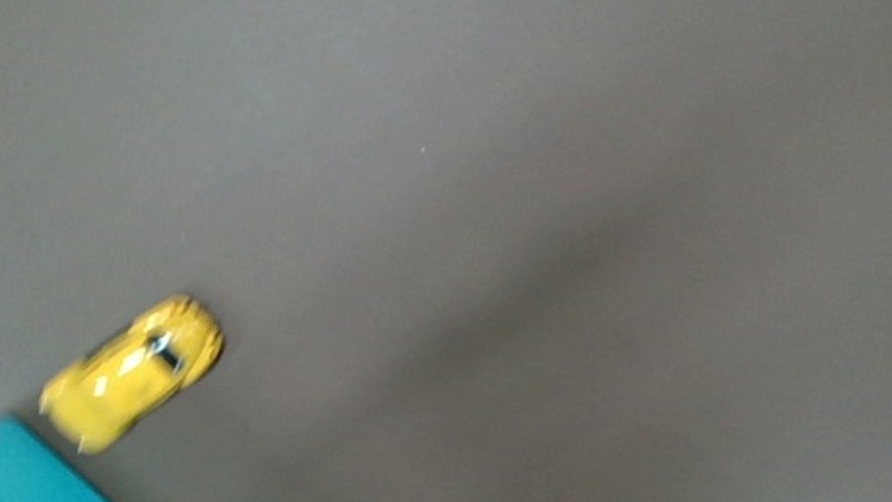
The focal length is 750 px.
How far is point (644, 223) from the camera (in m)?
0.449
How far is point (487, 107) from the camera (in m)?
0.422
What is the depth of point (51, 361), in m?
0.440
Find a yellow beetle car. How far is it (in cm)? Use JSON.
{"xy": [142, 367], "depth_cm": 42.3}
